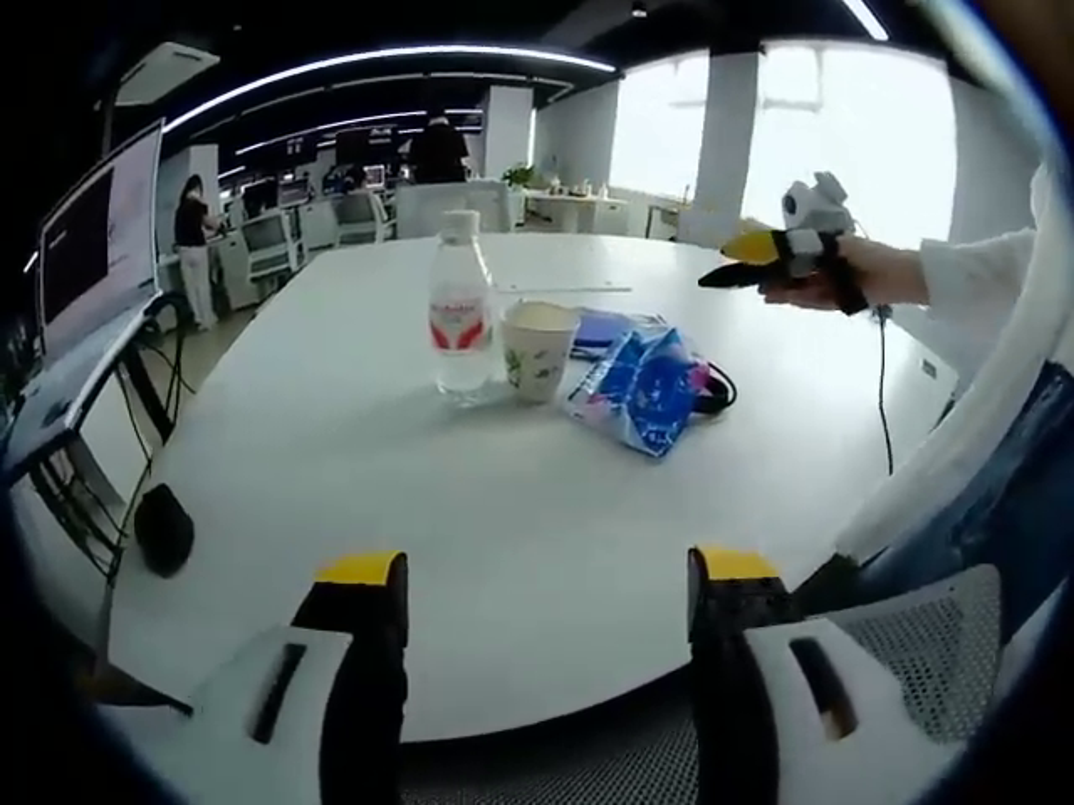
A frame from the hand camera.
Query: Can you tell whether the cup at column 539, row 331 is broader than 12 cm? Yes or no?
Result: no
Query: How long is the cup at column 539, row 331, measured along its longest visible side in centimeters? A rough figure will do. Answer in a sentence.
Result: The true length of the cup at column 539, row 331, not its pixel size, is 10 cm.
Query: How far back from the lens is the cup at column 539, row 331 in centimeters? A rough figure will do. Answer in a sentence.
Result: The distance from the camera to the cup at column 539, row 331 comes out to 29 cm.
